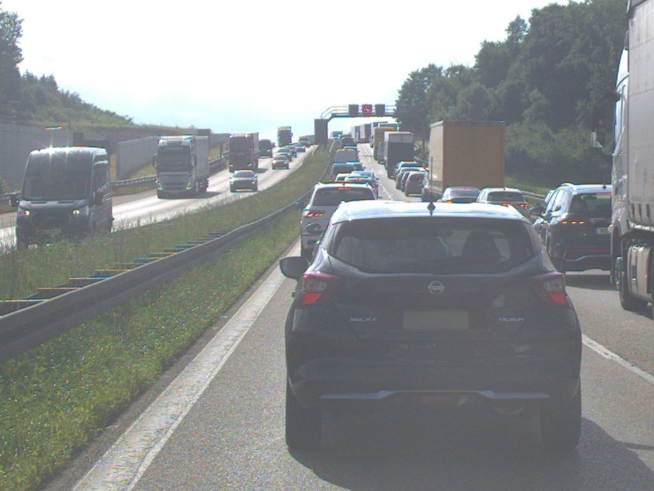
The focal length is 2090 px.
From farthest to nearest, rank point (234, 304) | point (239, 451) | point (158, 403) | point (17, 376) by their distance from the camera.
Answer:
point (234, 304), point (158, 403), point (17, 376), point (239, 451)

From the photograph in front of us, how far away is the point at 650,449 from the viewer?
12.5m

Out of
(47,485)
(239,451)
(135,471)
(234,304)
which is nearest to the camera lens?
(47,485)

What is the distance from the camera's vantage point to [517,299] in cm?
1179

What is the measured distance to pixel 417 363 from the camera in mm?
11623

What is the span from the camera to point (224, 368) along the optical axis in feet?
59.4

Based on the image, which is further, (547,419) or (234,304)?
(234,304)

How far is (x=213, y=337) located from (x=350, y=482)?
414 inches

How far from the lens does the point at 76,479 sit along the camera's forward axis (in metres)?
11.3

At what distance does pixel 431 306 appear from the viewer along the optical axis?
1161cm

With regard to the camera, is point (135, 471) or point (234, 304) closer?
point (135, 471)

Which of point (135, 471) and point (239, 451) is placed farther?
point (239, 451)

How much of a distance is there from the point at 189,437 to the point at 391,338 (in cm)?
196

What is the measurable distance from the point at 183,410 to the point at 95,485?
3.75m

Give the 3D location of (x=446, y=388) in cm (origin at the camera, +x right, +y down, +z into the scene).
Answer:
(67, 79, 1165)

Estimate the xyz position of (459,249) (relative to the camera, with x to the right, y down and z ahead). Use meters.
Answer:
(0.74, 0.02, 11.70)

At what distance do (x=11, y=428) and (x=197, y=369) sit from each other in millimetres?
6970

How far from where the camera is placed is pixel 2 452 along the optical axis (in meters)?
10.4

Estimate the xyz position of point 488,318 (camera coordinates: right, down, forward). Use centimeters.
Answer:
(91, 41, 1174)

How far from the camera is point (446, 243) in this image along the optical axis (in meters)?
11.8

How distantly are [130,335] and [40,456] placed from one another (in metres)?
6.35

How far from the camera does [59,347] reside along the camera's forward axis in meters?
15.3

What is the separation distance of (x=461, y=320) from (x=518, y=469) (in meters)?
0.88
